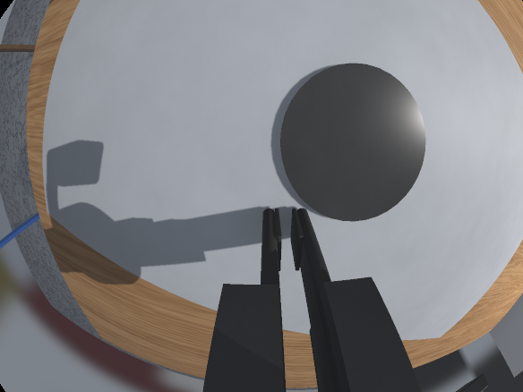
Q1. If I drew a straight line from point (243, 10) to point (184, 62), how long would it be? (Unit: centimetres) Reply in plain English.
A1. It's about 4.3 centimeters.

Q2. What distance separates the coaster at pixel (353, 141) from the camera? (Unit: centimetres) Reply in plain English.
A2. About 9.7 centimeters from the camera.

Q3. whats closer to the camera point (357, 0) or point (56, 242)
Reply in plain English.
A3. Closer: point (357, 0)

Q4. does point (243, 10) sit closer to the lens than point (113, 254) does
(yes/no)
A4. Yes.

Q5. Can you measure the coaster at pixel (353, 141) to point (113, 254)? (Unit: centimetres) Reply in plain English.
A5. It comes to 20.7 centimeters.

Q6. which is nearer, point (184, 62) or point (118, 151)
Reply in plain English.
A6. Point (184, 62) sits closer.

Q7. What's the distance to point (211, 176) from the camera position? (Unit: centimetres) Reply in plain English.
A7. 11.3 centimeters from the camera.

